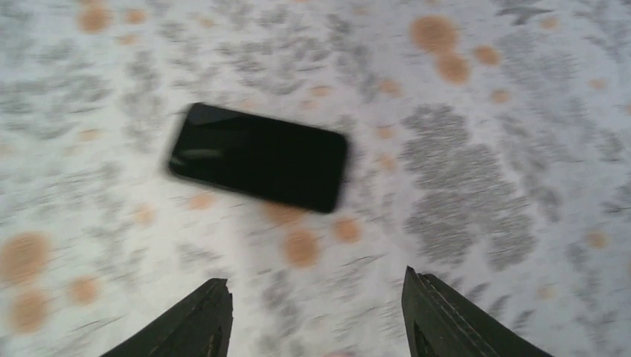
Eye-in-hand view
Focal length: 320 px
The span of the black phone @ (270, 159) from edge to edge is 68 mm.
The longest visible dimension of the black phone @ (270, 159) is 141 mm.
